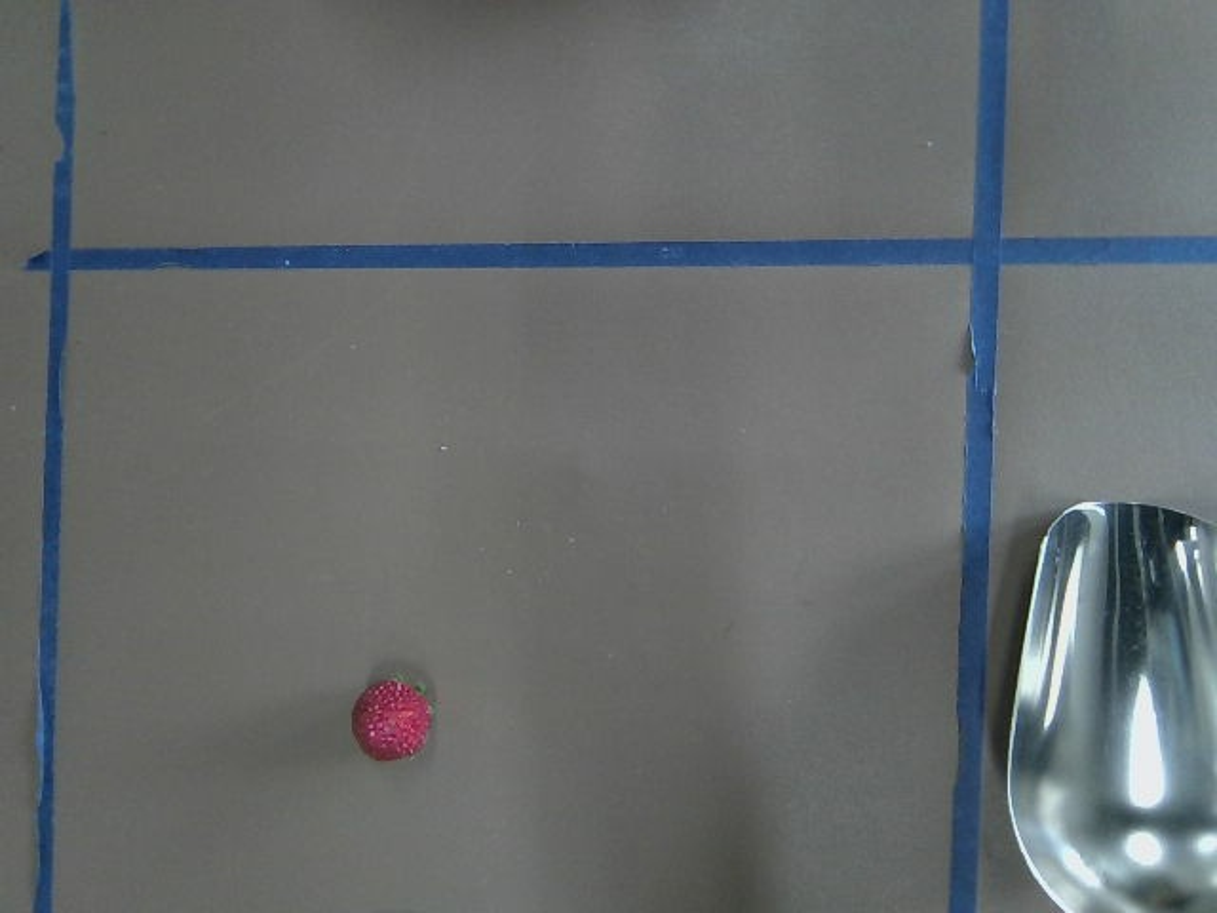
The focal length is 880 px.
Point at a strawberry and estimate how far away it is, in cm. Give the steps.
Pixel: (390, 718)
Edge pixels: (391, 679), (391, 759)
Apparent span = 759 − 679 = 80 px
Physical span ≈ 3.1 cm
Distance from the camera = focal length × physical span / apparent span = 880 × 3.1 / 80 = 34.1 cm
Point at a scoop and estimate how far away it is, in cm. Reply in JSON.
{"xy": [1113, 731], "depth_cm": 31.0}
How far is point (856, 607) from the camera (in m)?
0.345
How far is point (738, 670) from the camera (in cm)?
35.3
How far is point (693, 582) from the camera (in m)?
0.356
